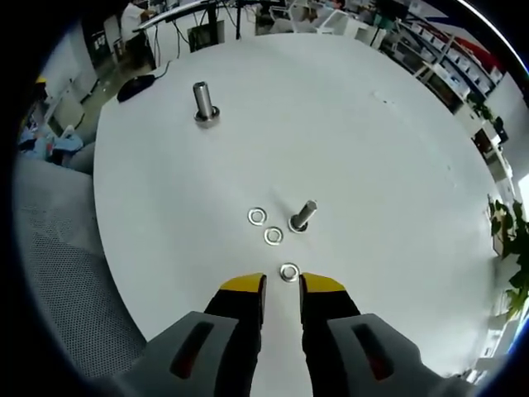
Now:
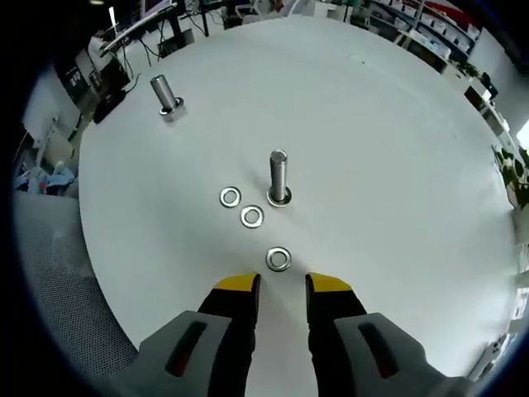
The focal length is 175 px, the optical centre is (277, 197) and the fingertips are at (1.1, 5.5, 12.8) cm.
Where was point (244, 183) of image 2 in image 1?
[270, 207]
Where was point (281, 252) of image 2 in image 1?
[292, 268]
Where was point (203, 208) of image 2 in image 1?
[231, 221]
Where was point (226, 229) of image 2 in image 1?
[248, 242]
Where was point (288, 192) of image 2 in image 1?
[306, 222]
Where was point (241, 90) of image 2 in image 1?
[275, 113]
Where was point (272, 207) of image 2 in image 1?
[291, 231]
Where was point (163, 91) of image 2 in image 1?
[203, 99]
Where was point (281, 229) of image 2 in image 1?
[296, 250]
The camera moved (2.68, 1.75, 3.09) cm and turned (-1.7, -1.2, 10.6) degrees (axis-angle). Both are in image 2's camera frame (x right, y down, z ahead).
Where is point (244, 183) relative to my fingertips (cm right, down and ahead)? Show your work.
In image 1: (270, 207)
Lens distortion: small
Without the rotation = (270, 207) rotated by (1.7, 1.2, -10.6) degrees = (275, 203)
Shift in x = 275 - 244 = 31 px
Pixels from centre = 275 - 277 = -2 px
Depth = (focal length * move right - pixels from centre * move ahead) / shift = (175 * 2.68 - (-2) * 3.09) / 31 = (469 - (-6.18)) / 31 = 475.18 / 31 = 15.3 cm
Right of the camera = (x - centre x) * depth / focal length = (244 - 277) * 15.3 / 175 = -2.9 cm
Down from the camera = (y - centre y) * depth / focal length = (183 - 197) * 15.3 / 175 = -1.2 cm
From the fingertips = (right, down, depth) - fingertips = (-2.9, -1.2, 15.3) - (1.1, 5.5, 12.8) = (-4.0, -6.7, 2.5) cm
Between the fingers? no
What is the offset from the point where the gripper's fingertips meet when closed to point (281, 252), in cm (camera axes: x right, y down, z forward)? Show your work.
In image 1: (292, 268)
Lens distortion: small
Without the rotation = (292, 268) rotated by (1.7, 1.2, -10.6) degrees = (308, 258)
Shift in x = 308 - 281 = 27 px
Pixels from centre = 308 - 277 = 31 px
Depth = (focal length * move right - pixels from centre * move ahead) / shift = (175 * 2.68 - 31 * 3.09) / 27 = (469 - 95.79) / 27 = 373.21 / 27 = 13.8 cm
Right of the camera: about 0.4 cm
Down from the camera: about 4.5 cm
From the fingertips = (right, down, depth) - fingertips = (0.4, 4.5, 13.8) - (1.1, 5.5, 12.8) = (-0.7, -1.0, 1.0) cm
Between the fingers? maybe
